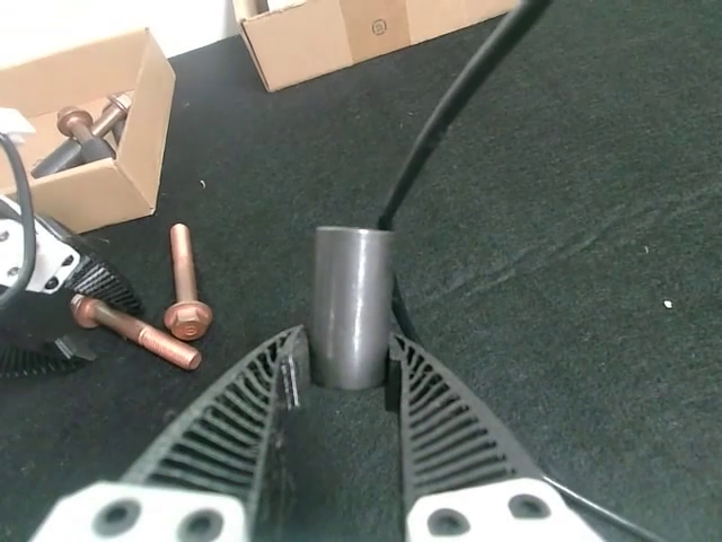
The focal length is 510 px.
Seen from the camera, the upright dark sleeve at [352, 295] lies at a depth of 11 cm.
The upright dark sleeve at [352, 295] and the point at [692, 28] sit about 29 cm from each other.
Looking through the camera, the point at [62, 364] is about 24 cm away.
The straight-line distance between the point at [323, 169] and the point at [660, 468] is 20 cm.
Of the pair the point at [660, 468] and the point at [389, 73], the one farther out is the point at [389, 73].
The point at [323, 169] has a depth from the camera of 28 cm.
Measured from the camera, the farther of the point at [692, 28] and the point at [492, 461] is the point at [692, 28].
